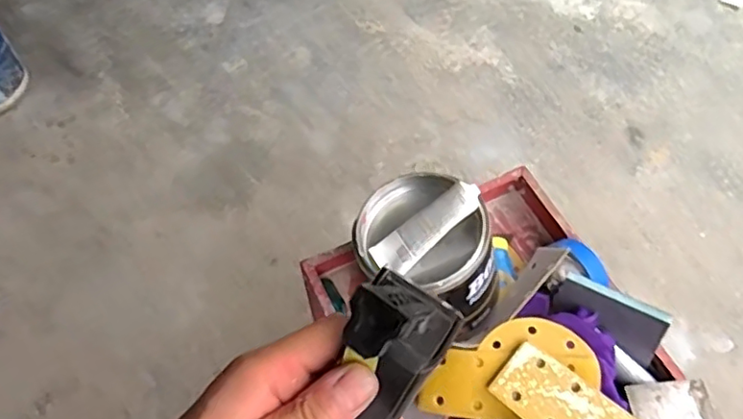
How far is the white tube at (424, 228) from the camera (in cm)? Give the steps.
Opposite edges: (378, 268), (480, 192)
Real size ≈ 13.9 cm
Apparent size = √((480 − 378)² + (268 − 192)²) = 127 px
Focal length ≈ 610 px
Distance = focal length × real size / apparent size = 610 × 13.9 / 127 = 66.8 cm
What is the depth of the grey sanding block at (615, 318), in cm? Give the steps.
Opposite edges: (557, 287), (660, 342)
Real size ≈ 13.7 cm
Apparent size = √((660 − 557)² + (342 − 287)²) = 117 px
Distance = focal length × real size / apparent size = 610 × 13.7 / 117 = 71.4 cm
